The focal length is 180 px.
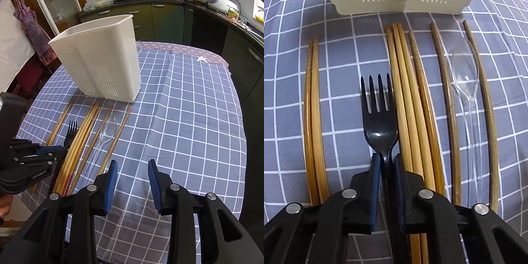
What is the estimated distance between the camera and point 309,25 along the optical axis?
13.8 cm

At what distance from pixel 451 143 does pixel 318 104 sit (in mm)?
109

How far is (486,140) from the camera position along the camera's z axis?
14.0 cm

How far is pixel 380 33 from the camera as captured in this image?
5.60 inches

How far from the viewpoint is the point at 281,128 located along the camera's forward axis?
127mm

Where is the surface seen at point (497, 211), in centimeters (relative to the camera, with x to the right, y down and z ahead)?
(9.4, 7.5, 13.4)

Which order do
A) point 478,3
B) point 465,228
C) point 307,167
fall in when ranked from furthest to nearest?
point 478,3, point 307,167, point 465,228

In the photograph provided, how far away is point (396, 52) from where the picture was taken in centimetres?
14.1

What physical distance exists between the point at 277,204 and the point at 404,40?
0.596 feet

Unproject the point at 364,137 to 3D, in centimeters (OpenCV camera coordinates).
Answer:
(-2.4, 0.4, 13.2)

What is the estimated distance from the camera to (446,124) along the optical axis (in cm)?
13.8

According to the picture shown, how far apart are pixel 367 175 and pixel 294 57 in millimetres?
123

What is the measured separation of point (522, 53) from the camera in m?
0.156

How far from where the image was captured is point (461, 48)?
147 millimetres

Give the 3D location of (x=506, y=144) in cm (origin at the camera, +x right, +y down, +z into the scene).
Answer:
(10.1, 1.4, 14.1)

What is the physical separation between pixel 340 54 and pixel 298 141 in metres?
0.081

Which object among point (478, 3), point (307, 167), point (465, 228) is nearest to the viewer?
point (465, 228)

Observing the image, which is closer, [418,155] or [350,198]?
[350,198]

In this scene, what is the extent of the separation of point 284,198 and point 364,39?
0.152 m

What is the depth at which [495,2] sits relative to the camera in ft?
0.534

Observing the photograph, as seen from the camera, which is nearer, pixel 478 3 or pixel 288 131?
pixel 288 131

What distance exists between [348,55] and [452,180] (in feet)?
0.437
